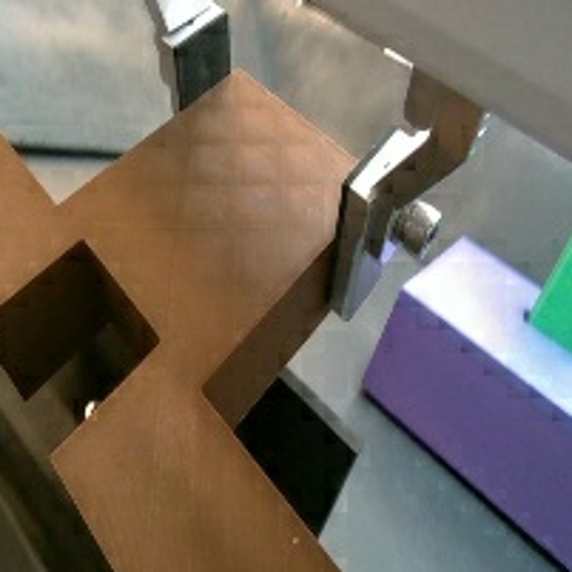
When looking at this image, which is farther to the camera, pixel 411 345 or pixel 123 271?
pixel 411 345

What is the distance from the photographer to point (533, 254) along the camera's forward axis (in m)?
0.486

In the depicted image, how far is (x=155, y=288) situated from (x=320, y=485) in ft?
0.226

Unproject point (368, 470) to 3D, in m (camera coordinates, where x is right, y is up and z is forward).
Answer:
(0.039, -0.066, 0.212)

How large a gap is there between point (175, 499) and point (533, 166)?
0.514 m

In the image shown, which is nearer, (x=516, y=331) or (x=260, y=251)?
(x=260, y=251)

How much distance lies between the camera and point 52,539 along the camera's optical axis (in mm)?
113

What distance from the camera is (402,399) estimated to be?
248 millimetres

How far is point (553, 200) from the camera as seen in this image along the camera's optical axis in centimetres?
48.4

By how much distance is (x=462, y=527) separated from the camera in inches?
8.38

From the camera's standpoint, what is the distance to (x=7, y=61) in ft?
0.937

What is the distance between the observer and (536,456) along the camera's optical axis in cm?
22.0

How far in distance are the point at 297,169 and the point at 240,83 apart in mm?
33

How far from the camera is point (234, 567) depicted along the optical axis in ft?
0.240

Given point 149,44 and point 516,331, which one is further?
point 149,44

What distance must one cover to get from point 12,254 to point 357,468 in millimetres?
163

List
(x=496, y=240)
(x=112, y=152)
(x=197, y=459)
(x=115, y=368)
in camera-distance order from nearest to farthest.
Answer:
(x=197, y=459) → (x=115, y=368) → (x=112, y=152) → (x=496, y=240)

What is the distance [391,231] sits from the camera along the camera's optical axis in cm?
11.0

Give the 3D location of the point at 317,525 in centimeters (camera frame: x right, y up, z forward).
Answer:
(1.0, -5.5, 13.6)

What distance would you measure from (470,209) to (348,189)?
0.452 metres

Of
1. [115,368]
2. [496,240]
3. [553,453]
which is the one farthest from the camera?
[496,240]

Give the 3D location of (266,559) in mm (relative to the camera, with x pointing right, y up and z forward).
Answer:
(-3, -35, 74)

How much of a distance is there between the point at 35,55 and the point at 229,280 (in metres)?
0.287
